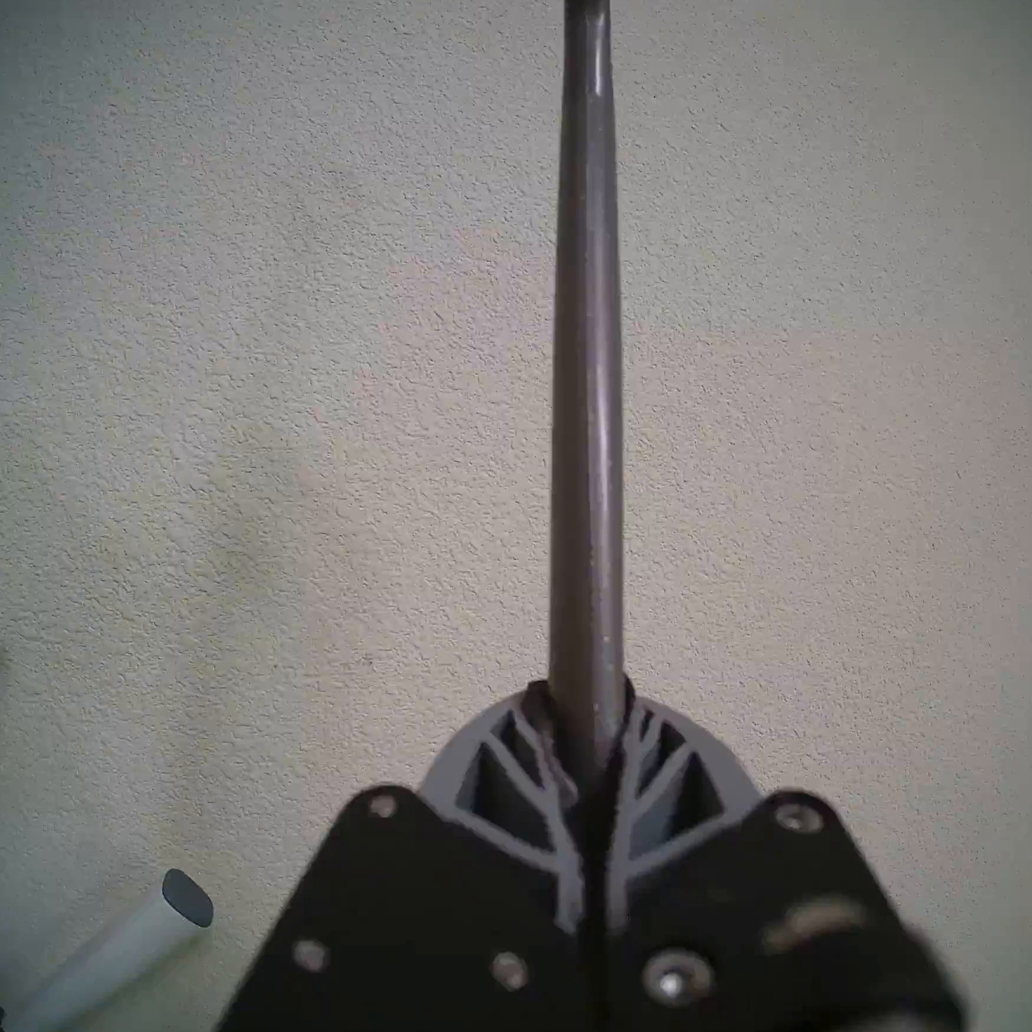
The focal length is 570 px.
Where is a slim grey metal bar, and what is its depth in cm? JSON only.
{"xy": [583, 372], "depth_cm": 11.0}
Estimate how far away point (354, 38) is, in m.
0.267
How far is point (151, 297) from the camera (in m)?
0.240
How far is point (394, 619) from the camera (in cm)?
28.4
